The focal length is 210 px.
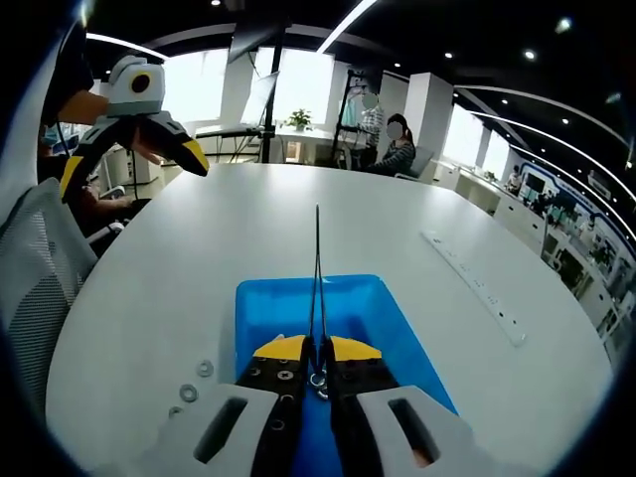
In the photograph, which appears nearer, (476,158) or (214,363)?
(214,363)

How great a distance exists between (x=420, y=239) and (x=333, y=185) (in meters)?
0.288

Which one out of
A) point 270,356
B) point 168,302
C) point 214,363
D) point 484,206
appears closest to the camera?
point 270,356

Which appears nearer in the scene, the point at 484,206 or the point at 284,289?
the point at 284,289

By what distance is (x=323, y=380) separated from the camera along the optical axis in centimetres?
13.8

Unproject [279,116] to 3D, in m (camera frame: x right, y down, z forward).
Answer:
(-0.759, -2.438, 3.496)

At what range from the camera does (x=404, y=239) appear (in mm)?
360

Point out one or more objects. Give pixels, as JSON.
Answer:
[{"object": "tweezers", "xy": [318, 269]}]

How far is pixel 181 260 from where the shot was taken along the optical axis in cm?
22.5

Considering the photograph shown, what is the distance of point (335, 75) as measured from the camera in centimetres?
324.8

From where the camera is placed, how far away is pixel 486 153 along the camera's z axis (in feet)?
13.313

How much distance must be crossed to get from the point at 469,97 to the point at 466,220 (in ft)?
16.841

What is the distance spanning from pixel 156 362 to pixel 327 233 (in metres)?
0.292

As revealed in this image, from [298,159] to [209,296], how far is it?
11.890 feet

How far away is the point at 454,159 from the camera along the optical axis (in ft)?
13.421

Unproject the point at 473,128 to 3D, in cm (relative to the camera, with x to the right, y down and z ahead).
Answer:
(402.8, -297.4, 375.4)

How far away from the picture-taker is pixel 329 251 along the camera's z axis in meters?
0.294

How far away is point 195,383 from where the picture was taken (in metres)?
0.115
